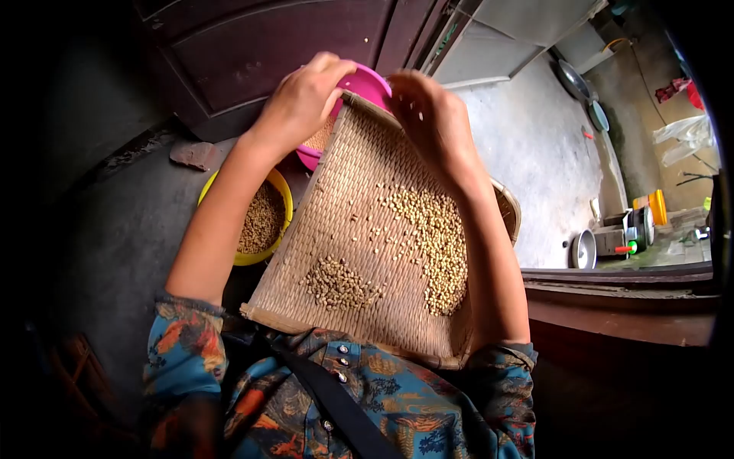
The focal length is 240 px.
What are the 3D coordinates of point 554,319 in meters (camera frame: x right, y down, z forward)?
(0.302, 0.147, 0.275)

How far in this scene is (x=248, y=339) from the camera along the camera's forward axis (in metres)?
0.313

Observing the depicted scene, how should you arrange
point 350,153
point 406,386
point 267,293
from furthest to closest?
1. point 350,153
2. point 267,293
3. point 406,386

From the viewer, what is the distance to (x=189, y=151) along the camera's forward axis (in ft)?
2.423

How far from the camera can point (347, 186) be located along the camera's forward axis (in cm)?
43.9

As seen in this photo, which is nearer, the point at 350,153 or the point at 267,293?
the point at 267,293

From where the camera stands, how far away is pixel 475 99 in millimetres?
1189

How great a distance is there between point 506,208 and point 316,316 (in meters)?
0.414

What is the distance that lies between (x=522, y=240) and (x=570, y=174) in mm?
917

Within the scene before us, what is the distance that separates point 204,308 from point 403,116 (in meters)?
0.301

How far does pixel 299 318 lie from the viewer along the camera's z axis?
365 millimetres

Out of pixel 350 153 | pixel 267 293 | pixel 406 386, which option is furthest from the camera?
pixel 350 153

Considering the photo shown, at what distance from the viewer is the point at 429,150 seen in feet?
0.675

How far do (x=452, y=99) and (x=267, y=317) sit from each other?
1.273 feet

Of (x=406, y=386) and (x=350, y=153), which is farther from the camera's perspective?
(x=350, y=153)

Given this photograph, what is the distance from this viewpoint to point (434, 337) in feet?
1.372

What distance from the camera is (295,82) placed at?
19.2cm

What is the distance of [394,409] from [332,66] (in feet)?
1.190

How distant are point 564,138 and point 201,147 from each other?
2.563 meters

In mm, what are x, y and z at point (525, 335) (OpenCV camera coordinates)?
(195, 132, 223)

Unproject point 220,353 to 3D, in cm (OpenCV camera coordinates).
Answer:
(-16.5, 13.8, 19.7)

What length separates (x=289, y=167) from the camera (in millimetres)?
851
